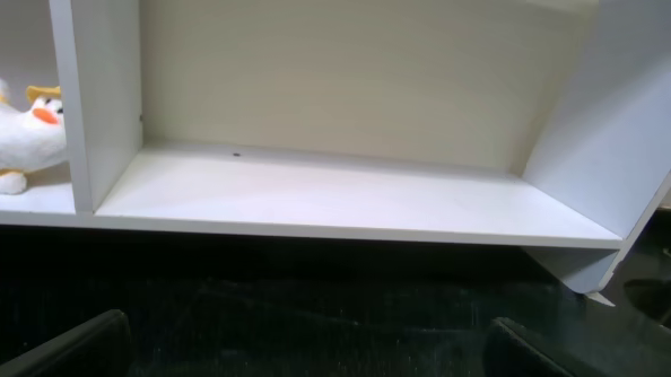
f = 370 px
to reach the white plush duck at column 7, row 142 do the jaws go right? no
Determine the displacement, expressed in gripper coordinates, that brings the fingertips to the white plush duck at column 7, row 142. 24.4 centimeters to the left, then 2.0 centimeters down, then 20.5 centimeters forward
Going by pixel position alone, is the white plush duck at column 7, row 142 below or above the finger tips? above
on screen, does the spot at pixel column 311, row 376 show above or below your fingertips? below
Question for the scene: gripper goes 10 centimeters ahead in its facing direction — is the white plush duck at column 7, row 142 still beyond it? yes
